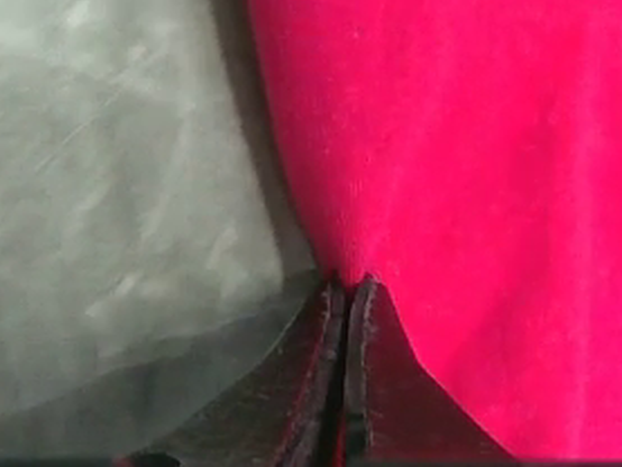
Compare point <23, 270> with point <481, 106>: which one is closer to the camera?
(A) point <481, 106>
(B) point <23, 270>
B

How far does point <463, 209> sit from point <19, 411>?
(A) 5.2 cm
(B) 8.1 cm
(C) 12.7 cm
B

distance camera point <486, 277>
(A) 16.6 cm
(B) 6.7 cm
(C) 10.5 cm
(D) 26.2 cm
A

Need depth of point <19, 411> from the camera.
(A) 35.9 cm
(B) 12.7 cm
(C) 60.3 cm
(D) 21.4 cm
B

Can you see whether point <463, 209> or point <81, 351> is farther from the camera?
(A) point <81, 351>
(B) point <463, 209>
B

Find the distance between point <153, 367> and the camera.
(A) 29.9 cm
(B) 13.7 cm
B

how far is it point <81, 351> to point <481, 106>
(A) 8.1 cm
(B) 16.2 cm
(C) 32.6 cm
A

